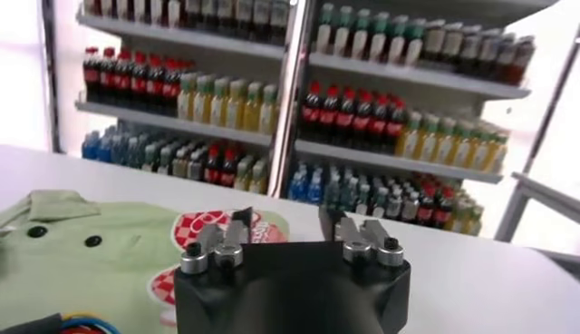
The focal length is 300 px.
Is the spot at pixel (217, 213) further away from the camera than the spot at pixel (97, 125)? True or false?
false

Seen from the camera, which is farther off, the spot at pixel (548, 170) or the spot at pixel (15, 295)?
the spot at pixel (548, 170)

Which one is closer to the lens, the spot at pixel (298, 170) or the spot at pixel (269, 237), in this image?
the spot at pixel (269, 237)

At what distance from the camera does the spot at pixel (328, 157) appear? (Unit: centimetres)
152 centimeters

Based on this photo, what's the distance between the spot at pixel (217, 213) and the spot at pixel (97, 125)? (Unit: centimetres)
187 centimeters

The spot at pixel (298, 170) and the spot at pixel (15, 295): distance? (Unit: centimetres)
121 centimeters

